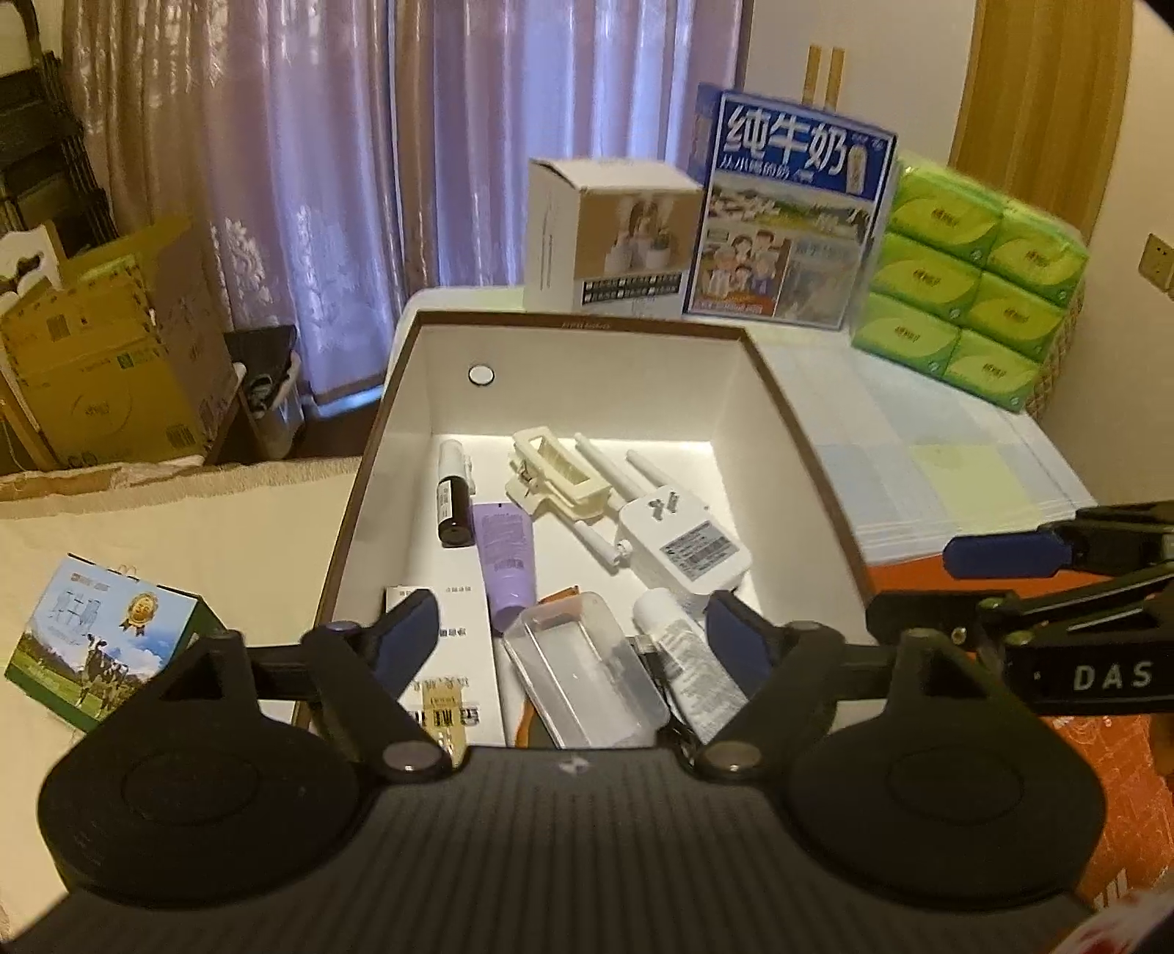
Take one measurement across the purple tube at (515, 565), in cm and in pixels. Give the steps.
Physical span ≈ 3.4 cm
Edges: (482, 570), (535, 563)
Span in the image = √((535 - 482)² + (570 - 563)²) = 53 px
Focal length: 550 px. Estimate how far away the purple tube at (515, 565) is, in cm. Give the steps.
Depth = focal length × physical span / span in the image = 550 × 3.4 / 53 = 35.3 cm
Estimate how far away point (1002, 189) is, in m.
0.596
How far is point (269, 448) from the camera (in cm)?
131.4
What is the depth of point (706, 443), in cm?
46.8
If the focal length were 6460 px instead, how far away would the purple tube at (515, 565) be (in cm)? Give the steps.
Depth = focal length × physical span / span in the image = 6460 × 3.4 / 53 = 414.4 cm
